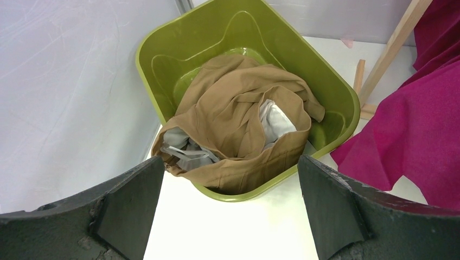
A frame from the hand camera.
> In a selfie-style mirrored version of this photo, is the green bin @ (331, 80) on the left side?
Yes.
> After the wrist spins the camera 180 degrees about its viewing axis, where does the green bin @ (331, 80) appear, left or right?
Left.
